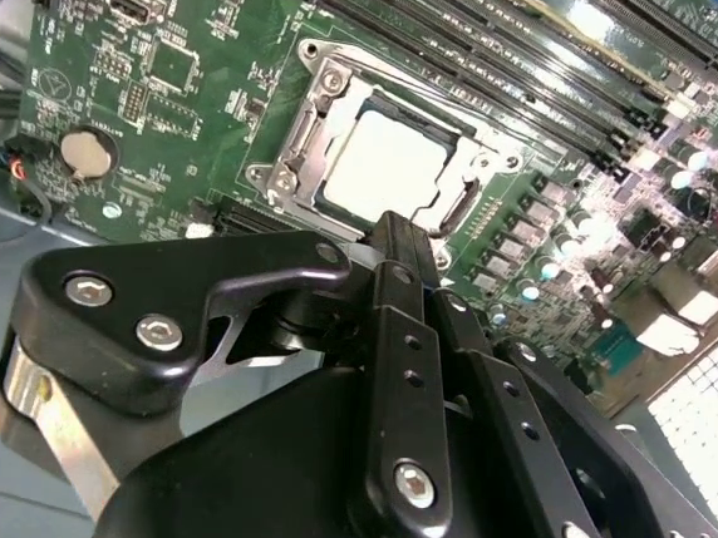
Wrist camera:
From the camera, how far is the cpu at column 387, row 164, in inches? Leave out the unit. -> 8.0
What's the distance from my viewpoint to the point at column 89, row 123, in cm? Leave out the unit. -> 20.5
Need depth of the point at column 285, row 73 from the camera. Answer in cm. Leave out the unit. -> 19.4
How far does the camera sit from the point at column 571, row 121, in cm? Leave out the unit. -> 20.0
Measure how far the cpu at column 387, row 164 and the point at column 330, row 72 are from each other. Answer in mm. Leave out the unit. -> 42
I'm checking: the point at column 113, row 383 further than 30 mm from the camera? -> yep
